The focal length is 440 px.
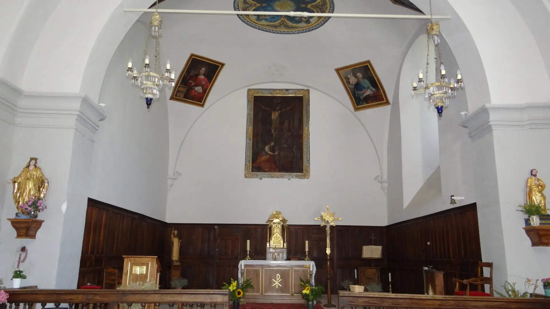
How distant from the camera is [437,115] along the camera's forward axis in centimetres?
1080

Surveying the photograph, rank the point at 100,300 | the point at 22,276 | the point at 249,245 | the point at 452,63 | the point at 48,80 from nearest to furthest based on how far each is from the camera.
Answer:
the point at 100,300
the point at 22,276
the point at 48,80
the point at 452,63
the point at 249,245

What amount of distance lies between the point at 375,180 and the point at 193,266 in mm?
5848

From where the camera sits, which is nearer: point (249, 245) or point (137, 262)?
point (137, 262)

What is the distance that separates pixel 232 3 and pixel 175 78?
300 centimetres

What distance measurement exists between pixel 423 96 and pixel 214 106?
6.12 metres

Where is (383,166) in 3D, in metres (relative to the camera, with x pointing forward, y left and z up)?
(12.91, -3.18, -0.34)

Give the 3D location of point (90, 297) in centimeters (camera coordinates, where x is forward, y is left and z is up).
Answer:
(451, 189, -147)

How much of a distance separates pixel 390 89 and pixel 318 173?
3.22m

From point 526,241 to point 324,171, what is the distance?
7338mm

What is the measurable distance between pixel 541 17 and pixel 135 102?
785cm

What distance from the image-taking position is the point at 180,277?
39.2 feet

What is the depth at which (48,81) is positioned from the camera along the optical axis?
664 centimetres

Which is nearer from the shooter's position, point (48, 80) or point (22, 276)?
point (22, 276)

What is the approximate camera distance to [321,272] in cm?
1245

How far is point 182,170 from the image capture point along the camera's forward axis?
1317 cm

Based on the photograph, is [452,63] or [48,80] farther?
[452,63]

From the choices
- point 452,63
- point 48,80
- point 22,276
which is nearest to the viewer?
point 22,276

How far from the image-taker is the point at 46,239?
20.0ft

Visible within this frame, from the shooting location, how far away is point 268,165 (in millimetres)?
13266

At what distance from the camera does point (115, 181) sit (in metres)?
8.83

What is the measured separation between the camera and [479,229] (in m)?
6.95

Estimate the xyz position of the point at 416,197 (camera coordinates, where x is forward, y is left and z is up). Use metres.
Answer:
(10.84, -3.50, -1.07)
